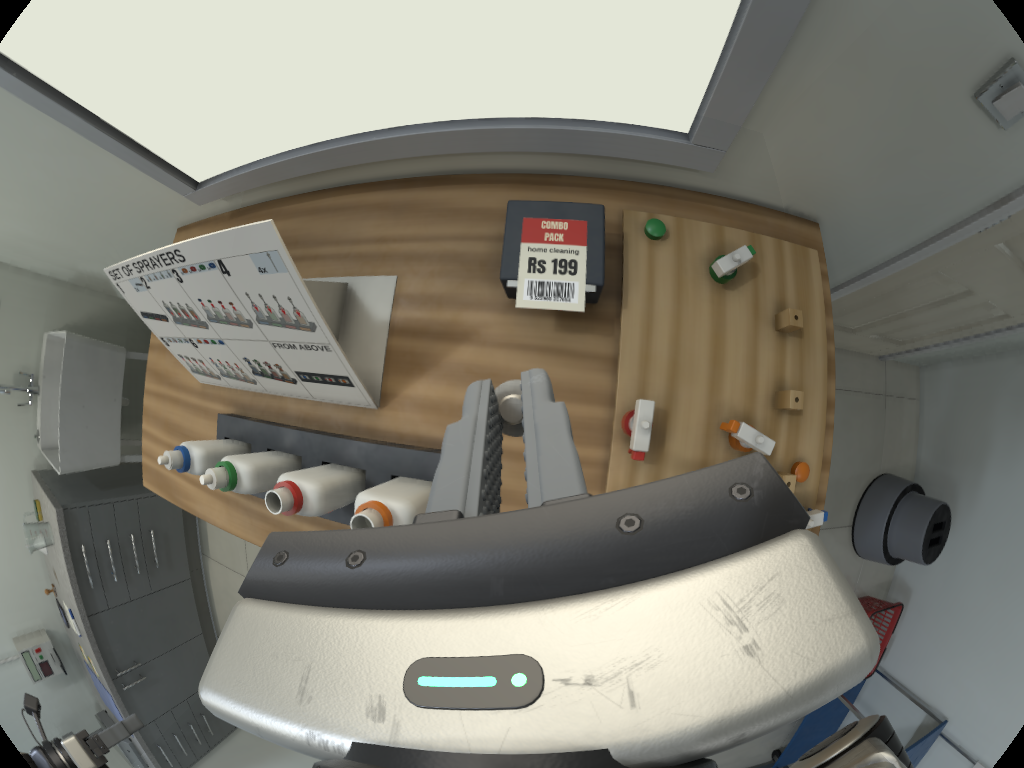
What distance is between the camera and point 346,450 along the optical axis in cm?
45.7

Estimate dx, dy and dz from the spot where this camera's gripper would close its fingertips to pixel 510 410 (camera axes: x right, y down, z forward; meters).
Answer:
(0.000, 0.006, -0.007)

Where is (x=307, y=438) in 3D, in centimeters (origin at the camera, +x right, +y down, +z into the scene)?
(-28.9, 7.7, 46.5)

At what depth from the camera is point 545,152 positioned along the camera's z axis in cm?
44.9

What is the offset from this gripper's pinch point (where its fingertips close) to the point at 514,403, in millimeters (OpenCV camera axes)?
(1, 3, -7)

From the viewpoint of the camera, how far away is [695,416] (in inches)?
17.13

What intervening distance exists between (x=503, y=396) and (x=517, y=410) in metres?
0.017

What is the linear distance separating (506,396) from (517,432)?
0.020m

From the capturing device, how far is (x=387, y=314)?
0.500 m

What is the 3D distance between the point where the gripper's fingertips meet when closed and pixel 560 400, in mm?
320

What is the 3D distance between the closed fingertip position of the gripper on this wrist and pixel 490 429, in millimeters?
31

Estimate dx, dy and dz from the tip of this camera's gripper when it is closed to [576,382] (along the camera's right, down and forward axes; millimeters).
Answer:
(82, -7, 313)

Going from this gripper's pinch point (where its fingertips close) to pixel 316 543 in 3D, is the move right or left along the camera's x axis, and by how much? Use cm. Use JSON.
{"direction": "left", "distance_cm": 4.1}

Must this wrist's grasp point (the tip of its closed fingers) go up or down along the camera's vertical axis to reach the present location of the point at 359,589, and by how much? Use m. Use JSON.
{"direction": "down", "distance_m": 0.031}

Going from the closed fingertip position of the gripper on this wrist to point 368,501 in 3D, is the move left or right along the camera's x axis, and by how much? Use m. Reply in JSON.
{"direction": "left", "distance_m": 0.138}

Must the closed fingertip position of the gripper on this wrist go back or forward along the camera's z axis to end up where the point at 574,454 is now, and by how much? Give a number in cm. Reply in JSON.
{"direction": "back", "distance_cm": 5.8}

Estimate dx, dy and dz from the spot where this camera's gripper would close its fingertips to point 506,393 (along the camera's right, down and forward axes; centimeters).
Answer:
(-0.2, -0.1, 0.8)

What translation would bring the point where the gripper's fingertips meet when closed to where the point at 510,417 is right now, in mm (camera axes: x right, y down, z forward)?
(0, 8, -7)

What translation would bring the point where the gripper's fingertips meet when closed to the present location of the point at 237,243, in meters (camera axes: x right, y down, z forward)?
(-0.254, -0.135, 0.108)
